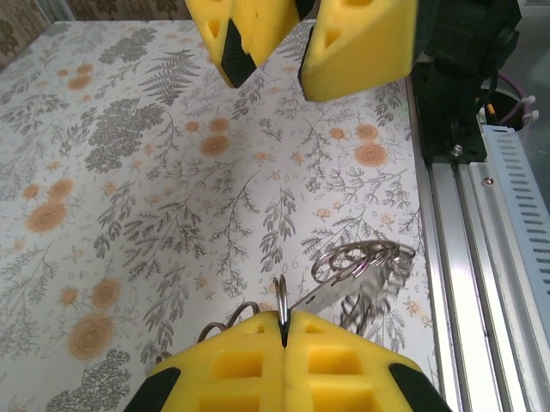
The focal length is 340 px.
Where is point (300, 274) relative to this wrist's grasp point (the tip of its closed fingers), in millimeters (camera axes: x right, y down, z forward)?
(20, 33, 237)

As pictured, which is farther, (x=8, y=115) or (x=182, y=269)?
(x=8, y=115)

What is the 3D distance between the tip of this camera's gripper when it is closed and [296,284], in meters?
0.236

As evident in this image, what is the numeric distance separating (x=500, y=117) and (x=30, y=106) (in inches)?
27.72

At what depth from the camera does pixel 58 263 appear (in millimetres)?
359

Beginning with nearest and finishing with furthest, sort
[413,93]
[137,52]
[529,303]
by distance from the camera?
[529,303], [413,93], [137,52]

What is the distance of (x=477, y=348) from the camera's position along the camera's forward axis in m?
0.280

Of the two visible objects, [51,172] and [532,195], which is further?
[51,172]

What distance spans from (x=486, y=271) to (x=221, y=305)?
0.843 feet

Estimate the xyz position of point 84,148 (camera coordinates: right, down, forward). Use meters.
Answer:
(-0.270, -0.081, 0.464)

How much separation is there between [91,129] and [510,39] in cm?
53.1

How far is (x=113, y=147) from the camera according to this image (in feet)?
1.511

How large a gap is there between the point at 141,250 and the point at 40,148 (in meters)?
0.256

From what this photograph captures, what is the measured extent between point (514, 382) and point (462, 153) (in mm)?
245

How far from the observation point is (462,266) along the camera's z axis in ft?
1.062

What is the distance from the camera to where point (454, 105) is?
408mm

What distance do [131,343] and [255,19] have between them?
11.60 inches

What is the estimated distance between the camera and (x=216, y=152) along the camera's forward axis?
440 mm

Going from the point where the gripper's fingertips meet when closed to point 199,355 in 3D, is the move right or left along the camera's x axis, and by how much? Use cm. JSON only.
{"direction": "left", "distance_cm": 1.8}

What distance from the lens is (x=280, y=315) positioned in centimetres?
8.5

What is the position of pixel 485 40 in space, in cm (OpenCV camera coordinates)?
(20.7, -16.5, 33.0)

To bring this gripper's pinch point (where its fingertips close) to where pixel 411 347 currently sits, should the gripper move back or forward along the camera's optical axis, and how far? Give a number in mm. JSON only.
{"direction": "forward", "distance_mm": 190}

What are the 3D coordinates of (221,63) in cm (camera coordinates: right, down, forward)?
(-1.9, -4.7, 11.0)

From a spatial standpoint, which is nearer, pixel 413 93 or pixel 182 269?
pixel 182 269

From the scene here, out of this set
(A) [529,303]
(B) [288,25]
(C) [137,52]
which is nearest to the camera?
(B) [288,25]

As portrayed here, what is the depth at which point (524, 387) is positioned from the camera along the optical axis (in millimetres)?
261

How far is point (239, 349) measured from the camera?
2.81 inches
